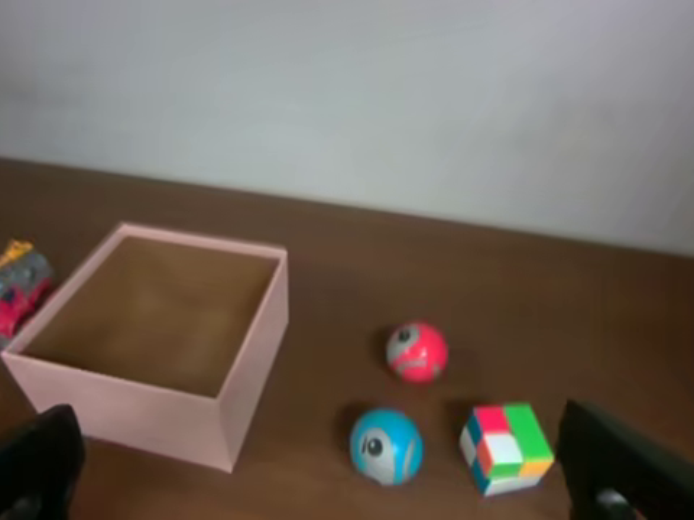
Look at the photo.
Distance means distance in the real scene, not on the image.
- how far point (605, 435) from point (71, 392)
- 39.6 cm
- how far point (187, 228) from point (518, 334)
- 45.9 cm
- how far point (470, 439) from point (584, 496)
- 35.2 cm
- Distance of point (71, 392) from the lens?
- 36.2 cm
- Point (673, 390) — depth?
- 50.7 cm
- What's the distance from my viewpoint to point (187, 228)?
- 66.4 cm
